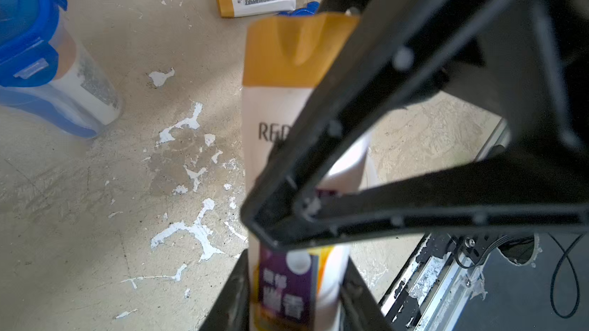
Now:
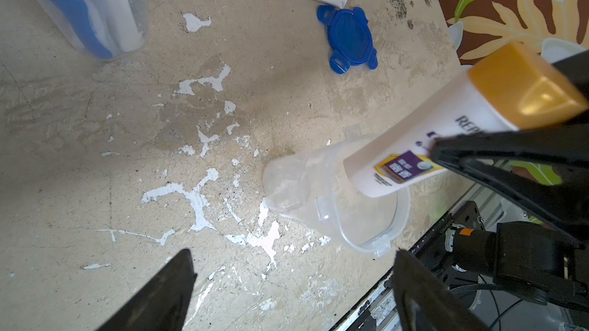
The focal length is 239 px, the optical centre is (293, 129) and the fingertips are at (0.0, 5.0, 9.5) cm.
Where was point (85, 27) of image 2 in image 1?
[60, 119]
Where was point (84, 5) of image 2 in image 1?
[49, 103]
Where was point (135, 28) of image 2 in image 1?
[102, 103]
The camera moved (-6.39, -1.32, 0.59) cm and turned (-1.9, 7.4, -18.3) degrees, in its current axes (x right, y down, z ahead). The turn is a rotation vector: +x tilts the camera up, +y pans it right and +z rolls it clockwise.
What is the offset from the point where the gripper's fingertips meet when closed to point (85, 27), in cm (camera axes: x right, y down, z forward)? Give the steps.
Match in image 1: (60, 119)
Lens distortion: small
With the camera's turn undone = (60, 119) rotated by (1.9, -7.4, 18.3) degrees = (9, 19)
Disparity in x = 9 - 85 = -76 px
Pixels from centre = 9 - 293 = -284 px
Depth = (focal length * move right - pixels from centre * move ahead) / disparity = (239 * (-6.39) - (-284) * 0.59) / (-76) = (-1527.21 - (-167.56)) / (-76) = -1359.65 / (-76) = 17.9 cm
Right of the camera ~ -15.6 cm
Down from the camera ~ -7.2 cm
From the fingertips = (right, down, depth) - fingertips = (-15.6, -7.2, 17.9) - (0.0, 5.0, 9.5) = (-15.6, -12.2, 8.4) cm
Would the fingertips close on that exact spot? no
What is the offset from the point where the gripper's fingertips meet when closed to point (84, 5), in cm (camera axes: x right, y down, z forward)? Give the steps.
Match in image 1: (49, 103)
Lens distortion: small
With the camera's turn undone = (49, 103) rotated by (1.9, -7.4, 18.3) degrees = (0, -3)
Disparity in x = 0 - 84 = -84 px
Pixels from centre = 0 - 293 = -293 px
Depth = (focal length * move right - pixels from centre * move ahead) / disparity = (239 * (-6.39) - (-293) * 0.59) / (-84) = (-1527.21 - (-172.87)) / (-84) = -1354.34 / (-84) = 16.1 cm
Right of the camera ~ -14.1 cm
Down from the camera ~ -7.9 cm
From the fingertips = (right, down, depth) - fingertips = (-14.1, -7.9, 16.1) - (0.0, 5.0, 9.5) = (-14.1, -12.9, 6.6) cm
Would the fingertips close on that exact spot? no
